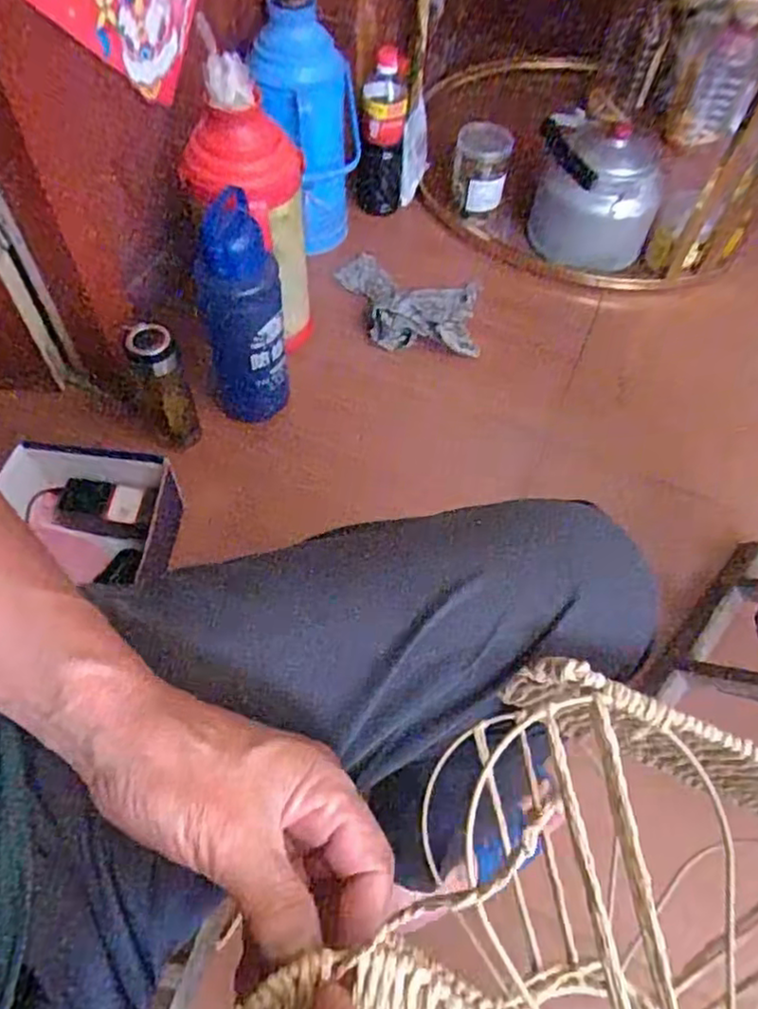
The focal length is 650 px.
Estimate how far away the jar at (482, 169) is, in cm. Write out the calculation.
Edge pixels: (490, 122), (468, 216)
Physical size ≈ 17.6 cm
Size in pixels = √((490 − 468)² + (216 − 122)²) = 97 px
Depth = focal length × physical size ÷ size in pixels = 650 × 17.6 ÷ 97 = 117.9 cm
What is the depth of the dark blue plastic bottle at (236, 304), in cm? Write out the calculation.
Edge pixels: (224, 190), (256, 423)
Physical size ≈ 30.8 cm
Size in pixels = √((256 − 224)² + (423 − 190)²) = 235 px
Depth = focal length × physical size ÷ size in pixels = 650 × 30.8 ÷ 235 = 85.2 cm
